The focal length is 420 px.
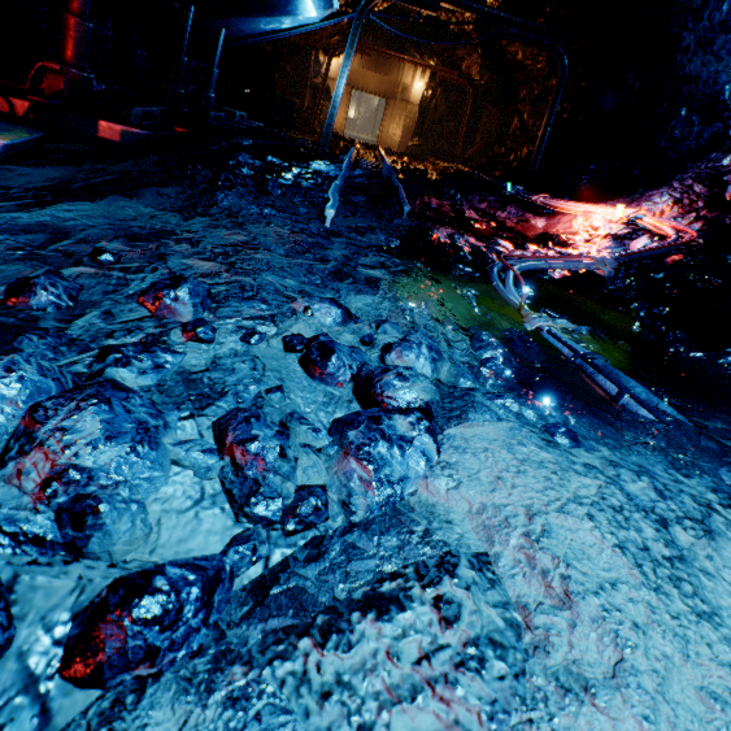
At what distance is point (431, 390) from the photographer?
59.1 inches

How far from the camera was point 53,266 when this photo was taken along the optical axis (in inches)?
64.2

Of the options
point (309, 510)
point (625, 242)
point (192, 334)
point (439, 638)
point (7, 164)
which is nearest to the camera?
point (439, 638)

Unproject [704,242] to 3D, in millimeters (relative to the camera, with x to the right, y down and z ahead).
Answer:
(3676, -1347, 4507)

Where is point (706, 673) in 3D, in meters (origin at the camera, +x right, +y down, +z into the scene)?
(0.66, 0.59, 0.83)

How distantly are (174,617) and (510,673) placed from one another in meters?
0.59

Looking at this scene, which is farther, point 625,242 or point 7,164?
point 625,242

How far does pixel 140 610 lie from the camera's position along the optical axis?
2.17ft

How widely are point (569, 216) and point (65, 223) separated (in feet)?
20.2

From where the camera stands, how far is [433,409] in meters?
1.44

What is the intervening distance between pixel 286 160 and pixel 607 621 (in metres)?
7.66

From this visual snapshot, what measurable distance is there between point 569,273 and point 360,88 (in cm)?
2097

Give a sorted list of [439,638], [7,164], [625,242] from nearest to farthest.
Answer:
[439,638] → [7,164] → [625,242]

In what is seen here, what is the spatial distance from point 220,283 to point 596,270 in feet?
12.2

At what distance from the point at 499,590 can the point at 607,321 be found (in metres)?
3.10

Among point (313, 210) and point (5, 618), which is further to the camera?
point (313, 210)

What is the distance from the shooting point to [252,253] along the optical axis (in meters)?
2.36

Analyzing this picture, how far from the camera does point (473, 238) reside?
5067mm

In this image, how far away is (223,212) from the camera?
2.90 metres

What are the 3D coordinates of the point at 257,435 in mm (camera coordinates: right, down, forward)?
(-276, 177, 1063)

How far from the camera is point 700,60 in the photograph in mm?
6193

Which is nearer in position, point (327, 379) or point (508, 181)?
point (327, 379)

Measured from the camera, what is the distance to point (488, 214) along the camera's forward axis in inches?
264
